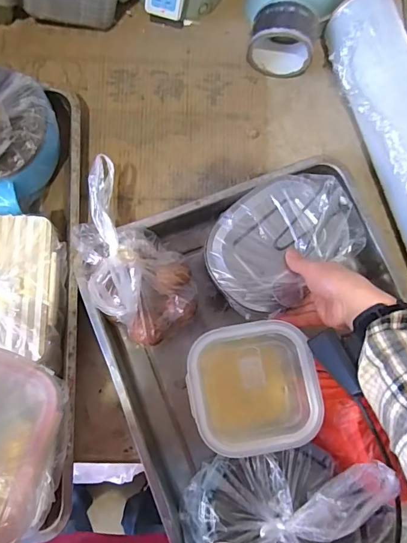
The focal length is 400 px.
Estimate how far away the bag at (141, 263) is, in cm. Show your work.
Edges: (88, 176), (191, 316)
Actual size ≈ 20.5 cm
Size in pixels = √((191 − 88)² + (316 − 176)²) = 174 px
Depth = focal length × actual size ÷ size in pixels = 400 × 20.5 ÷ 174 = 47.1 cm
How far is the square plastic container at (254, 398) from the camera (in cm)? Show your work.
Edges: (187, 389), (321, 389)
Actual size ≈ 14.5 cm
Size in pixels = 321 − 187 = 134 px
Depth = focal length × actual size ÷ size in pixels = 400 × 14.5 ÷ 134 = 43.3 cm
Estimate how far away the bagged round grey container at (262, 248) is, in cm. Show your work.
Edges: (215, 285), (350, 199)
Actual size ≈ 20.1 cm
Size in pixels = √((350 − 215)² + (285 − 199)²) = 160 px
Depth = focal length × actual size ÷ size in pixels = 400 × 20.1 ÷ 160 = 50.3 cm
